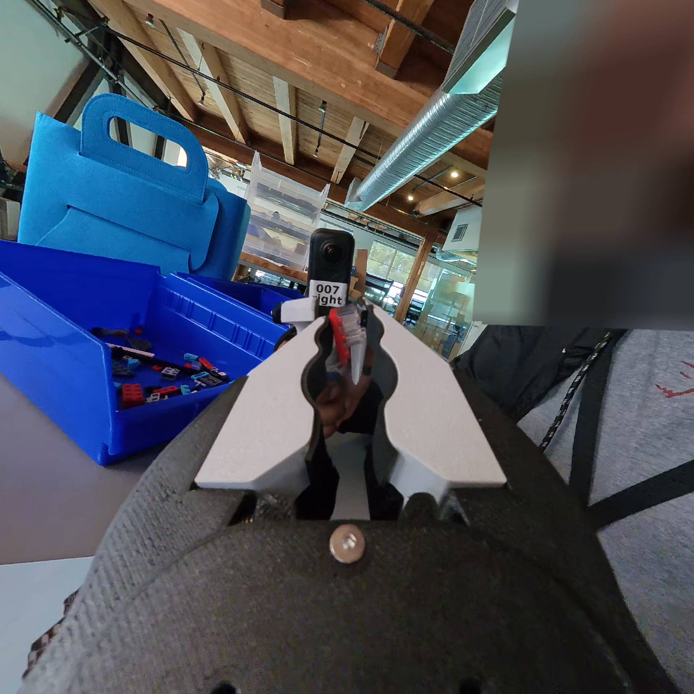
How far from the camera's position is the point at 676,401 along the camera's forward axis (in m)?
0.214

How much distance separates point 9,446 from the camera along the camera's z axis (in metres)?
0.207

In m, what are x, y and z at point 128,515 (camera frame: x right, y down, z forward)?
(-0.044, 0.034, 0.058)

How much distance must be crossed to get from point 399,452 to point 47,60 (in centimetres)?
669.0

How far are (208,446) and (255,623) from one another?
0.039 metres

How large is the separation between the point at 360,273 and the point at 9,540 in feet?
6.230

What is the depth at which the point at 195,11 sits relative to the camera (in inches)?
111.88

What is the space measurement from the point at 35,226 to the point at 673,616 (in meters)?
0.855

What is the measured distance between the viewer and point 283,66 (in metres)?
3.073

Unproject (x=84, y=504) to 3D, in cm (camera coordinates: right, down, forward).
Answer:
(-16.9, 10.2, 18.7)

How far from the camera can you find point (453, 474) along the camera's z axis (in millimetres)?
65

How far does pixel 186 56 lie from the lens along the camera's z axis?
444.2 centimetres

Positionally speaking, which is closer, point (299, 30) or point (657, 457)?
point (657, 457)

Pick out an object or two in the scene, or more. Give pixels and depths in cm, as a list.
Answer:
- blue felt bag (124, 195): 48.1 cm
- grey counter (48, 499): 18.3 cm
- blue bin (94, 394): 19.8 cm

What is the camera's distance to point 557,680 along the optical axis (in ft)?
0.122

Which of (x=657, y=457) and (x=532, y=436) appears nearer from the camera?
(x=657, y=457)

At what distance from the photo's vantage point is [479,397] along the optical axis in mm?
86

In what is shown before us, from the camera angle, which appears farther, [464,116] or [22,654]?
[464,116]
